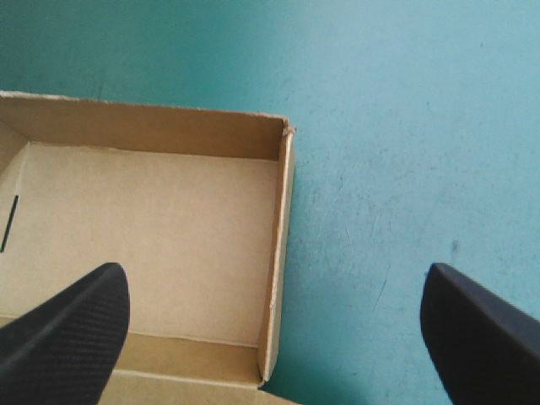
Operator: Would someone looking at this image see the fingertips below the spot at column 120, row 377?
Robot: no
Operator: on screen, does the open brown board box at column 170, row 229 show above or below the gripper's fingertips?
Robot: above
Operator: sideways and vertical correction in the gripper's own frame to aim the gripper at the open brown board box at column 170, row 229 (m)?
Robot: left 0.099 meters, then down 0.112 meters
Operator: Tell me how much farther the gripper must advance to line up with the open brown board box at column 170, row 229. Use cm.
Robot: 26.0 centimeters
